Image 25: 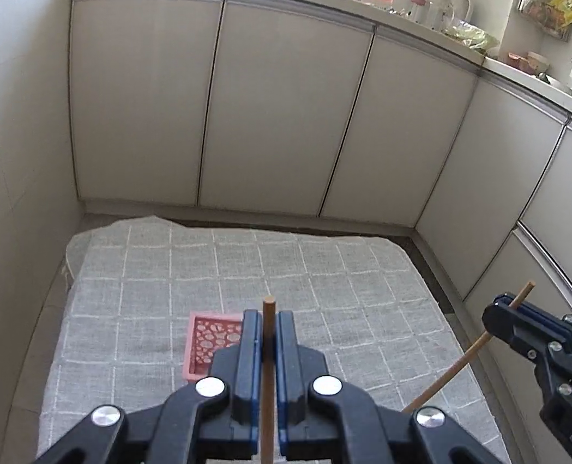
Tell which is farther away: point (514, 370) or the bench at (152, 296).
Point (514, 370).
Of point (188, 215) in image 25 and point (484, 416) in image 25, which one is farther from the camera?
Point (188, 215) in image 25.
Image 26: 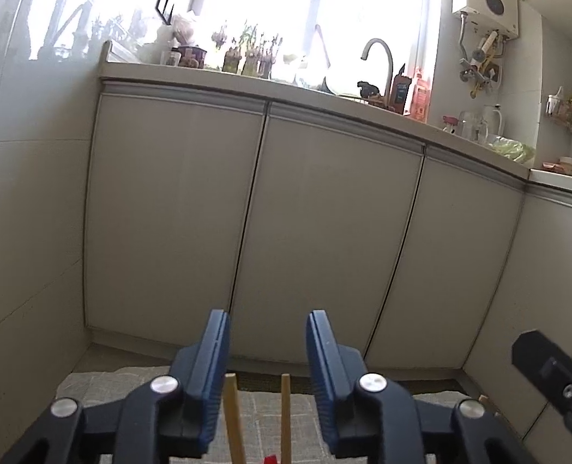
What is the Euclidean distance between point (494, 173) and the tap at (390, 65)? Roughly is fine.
538 mm.
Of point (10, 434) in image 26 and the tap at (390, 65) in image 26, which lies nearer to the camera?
Point (10, 434) in image 26.
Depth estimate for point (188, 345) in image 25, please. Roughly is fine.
302 mm.
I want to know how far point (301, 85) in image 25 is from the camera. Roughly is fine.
838 mm.
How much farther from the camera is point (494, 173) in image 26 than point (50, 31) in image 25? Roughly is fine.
323 mm.
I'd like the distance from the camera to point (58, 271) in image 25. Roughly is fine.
790 mm.
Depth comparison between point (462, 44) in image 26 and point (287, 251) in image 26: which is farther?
Point (462, 44) in image 26.
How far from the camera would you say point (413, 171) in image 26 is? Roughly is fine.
804 mm.
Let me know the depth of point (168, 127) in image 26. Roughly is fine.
687 mm.
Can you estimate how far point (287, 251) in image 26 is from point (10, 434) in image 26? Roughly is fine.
718 mm.
